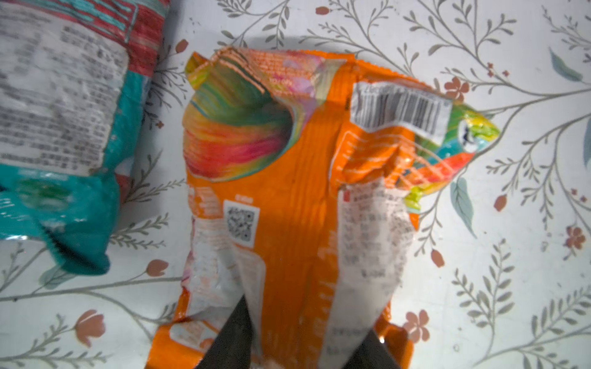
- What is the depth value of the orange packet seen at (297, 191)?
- Roughly 72 mm.
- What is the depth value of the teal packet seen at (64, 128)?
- Roughly 82 mm.
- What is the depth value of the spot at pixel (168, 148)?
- Roughly 116 mm.
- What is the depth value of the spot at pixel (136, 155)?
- Roughly 115 mm.
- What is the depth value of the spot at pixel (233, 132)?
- Roughly 81 mm.
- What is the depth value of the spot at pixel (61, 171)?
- Roughly 81 mm.
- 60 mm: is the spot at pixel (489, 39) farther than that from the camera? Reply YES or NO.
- YES.
